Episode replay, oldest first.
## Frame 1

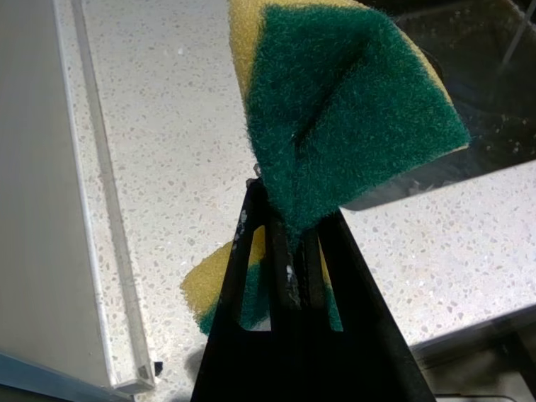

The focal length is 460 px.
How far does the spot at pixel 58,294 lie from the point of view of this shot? about 213 mm
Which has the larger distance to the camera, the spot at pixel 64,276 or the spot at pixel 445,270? the spot at pixel 445,270
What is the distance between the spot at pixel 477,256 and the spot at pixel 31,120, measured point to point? about 302 mm
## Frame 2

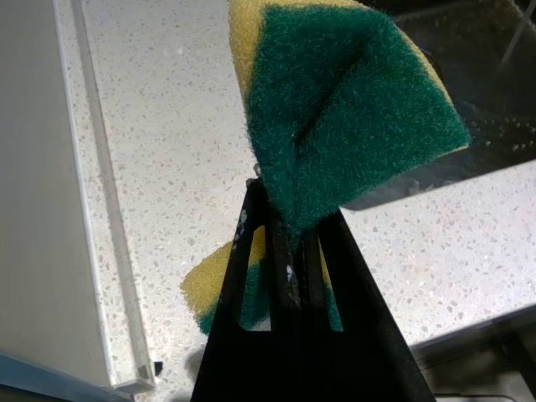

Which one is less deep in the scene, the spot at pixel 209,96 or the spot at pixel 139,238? the spot at pixel 139,238
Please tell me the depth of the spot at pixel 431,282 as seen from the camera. about 318 mm
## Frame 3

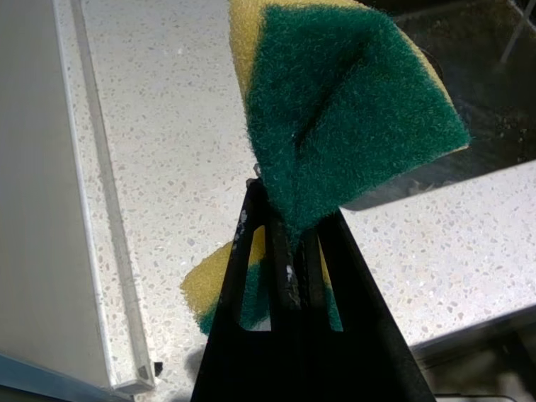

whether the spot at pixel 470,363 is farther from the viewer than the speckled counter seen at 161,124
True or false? true
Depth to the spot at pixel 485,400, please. about 885 mm
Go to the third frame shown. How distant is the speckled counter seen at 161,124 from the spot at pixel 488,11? about 643 mm
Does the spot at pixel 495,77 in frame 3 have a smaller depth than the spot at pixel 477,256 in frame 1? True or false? false
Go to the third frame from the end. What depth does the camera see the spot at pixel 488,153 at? about 653 mm
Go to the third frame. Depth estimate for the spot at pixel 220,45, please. about 428 mm
